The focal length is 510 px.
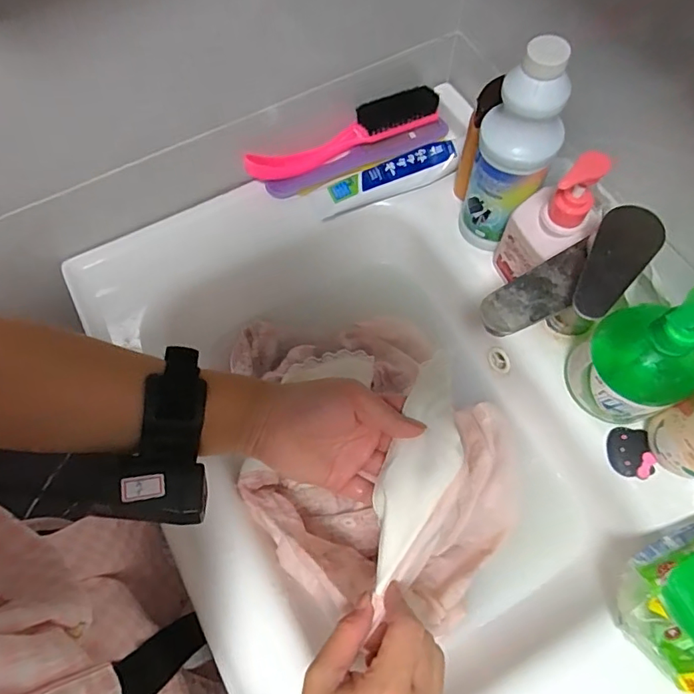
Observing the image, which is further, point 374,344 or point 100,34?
point 374,344

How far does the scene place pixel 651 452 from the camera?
17.25 inches

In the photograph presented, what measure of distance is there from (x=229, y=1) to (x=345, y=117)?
0.564 feet

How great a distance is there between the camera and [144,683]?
0.333 meters

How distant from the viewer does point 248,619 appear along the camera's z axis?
1.339 feet

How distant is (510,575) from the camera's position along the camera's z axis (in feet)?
1.558

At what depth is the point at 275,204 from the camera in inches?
21.65

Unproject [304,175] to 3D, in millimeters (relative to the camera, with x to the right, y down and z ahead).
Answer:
(-46, -185, 553)

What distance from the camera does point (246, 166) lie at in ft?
1.735

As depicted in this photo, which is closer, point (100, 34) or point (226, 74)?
point (100, 34)

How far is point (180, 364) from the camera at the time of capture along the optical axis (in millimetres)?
335

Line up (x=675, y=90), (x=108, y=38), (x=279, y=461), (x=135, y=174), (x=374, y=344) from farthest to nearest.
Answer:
(x=374, y=344)
(x=135, y=174)
(x=675, y=90)
(x=108, y=38)
(x=279, y=461)

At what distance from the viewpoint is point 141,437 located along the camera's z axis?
0.308 meters

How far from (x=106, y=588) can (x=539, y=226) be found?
1.434 ft

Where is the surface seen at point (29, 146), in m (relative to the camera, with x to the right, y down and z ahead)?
(-0.262, -0.165, 0.422)

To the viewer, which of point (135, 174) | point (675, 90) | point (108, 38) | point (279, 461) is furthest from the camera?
point (135, 174)

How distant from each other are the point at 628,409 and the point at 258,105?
16.76 inches

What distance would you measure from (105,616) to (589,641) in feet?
1.165

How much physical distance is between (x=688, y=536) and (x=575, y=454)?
0.107 metres

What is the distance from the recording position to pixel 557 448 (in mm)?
487

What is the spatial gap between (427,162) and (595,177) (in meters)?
0.212

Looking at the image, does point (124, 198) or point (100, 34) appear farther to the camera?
point (124, 198)

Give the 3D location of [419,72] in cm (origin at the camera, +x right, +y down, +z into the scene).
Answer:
(7.8, -29.5, 55.1)
